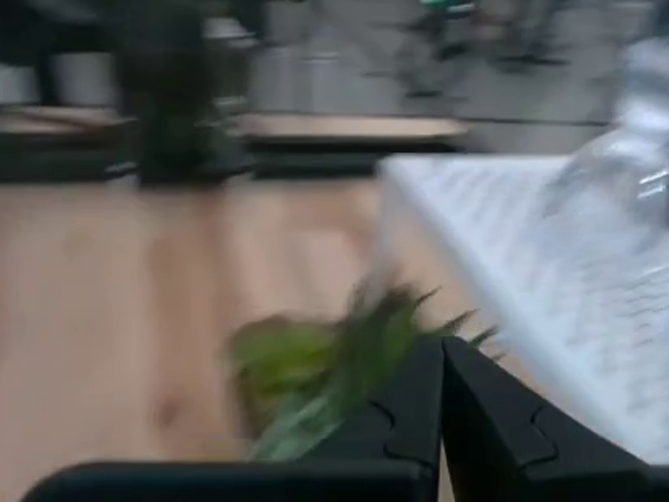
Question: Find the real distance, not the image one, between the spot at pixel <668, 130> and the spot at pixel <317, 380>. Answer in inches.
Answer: about 7.5 inches

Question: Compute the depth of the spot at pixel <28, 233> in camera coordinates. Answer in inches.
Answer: about 17.8 inches

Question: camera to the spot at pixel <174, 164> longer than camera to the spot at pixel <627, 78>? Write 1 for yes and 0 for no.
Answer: 1

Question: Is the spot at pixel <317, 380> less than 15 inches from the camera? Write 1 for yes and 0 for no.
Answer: 1

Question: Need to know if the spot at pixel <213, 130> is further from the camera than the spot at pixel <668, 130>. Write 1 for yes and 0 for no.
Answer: 1

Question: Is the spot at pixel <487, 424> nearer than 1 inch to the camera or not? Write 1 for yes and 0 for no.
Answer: 0

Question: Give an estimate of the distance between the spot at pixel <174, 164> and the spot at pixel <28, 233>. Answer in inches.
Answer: about 5.6 inches

